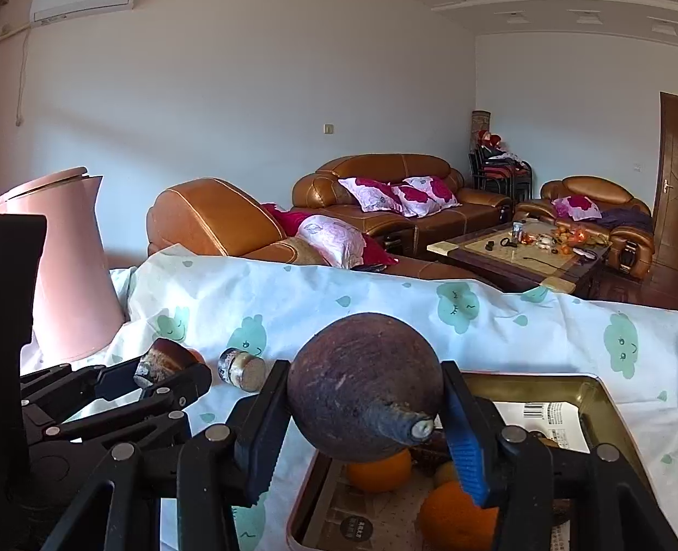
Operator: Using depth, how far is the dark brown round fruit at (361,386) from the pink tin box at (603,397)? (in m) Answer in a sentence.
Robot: A straight line from the dark brown round fruit at (361,386) to the pink tin box at (603,397) would be 0.215m long.
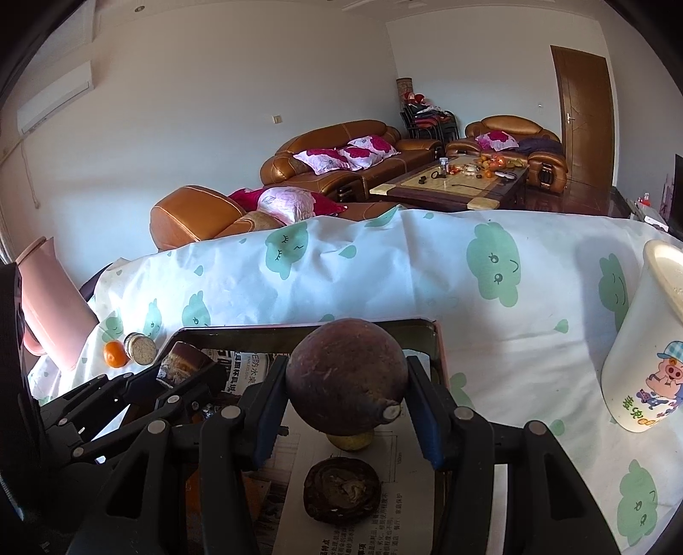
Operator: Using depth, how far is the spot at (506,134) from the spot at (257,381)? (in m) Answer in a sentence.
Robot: A straight line from the spot at (506,134) to the spot at (257,381) would be 3.629m long.
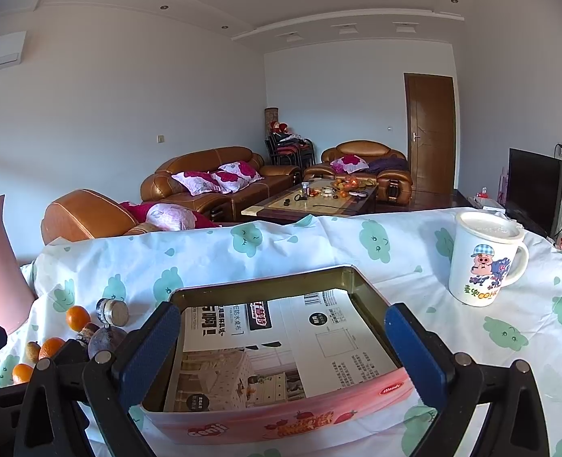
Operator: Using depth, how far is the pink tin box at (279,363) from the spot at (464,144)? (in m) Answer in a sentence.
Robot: A straight line from the pink tin box at (279,363) to the spot at (464,144) would be 4.453m long.
